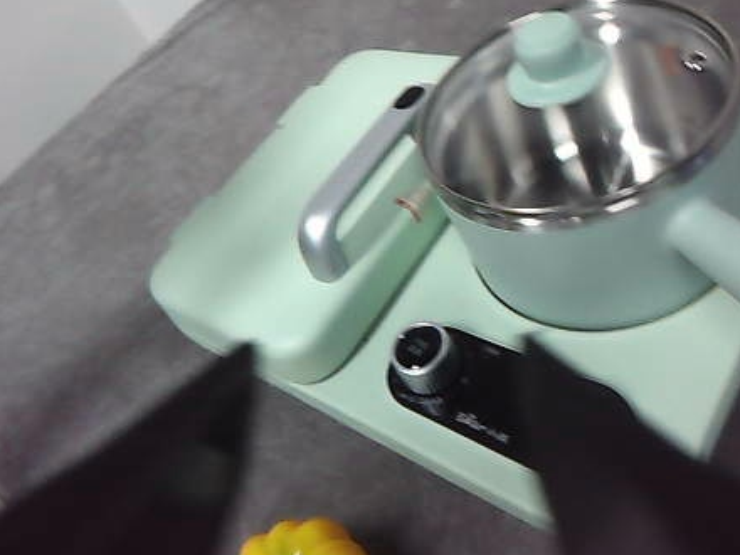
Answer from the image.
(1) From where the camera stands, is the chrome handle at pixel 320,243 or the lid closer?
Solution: Should be the lid.
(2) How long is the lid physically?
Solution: Roughly 6.1 in.
